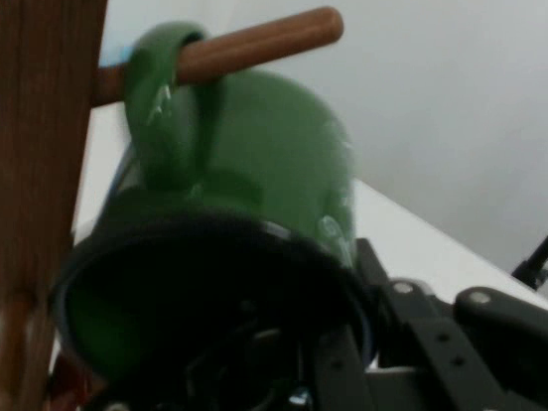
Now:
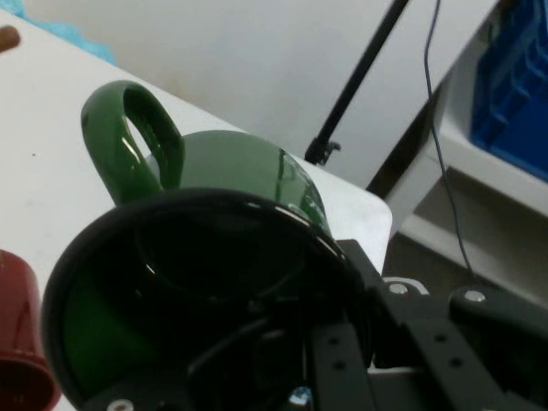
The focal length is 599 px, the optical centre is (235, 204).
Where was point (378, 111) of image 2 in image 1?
out of view
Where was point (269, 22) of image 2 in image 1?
[470, 123]
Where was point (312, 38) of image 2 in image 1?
[520, 145]
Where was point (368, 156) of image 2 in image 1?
out of view
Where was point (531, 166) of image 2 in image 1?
out of view
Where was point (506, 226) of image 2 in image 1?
out of view
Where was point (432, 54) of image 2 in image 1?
out of view
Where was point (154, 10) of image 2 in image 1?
[340, 102]
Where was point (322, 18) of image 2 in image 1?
[536, 124]
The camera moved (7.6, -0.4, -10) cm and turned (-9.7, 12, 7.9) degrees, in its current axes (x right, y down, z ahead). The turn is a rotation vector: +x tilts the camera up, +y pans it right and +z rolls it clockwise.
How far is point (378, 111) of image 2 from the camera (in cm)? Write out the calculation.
Match in image 1: out of view, so can't triangulate
Depth ≈ 116.8 cm
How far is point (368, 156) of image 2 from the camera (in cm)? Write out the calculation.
Match in image 1: out of view, so can't triangulate
Depth ≈ 124.4 cm
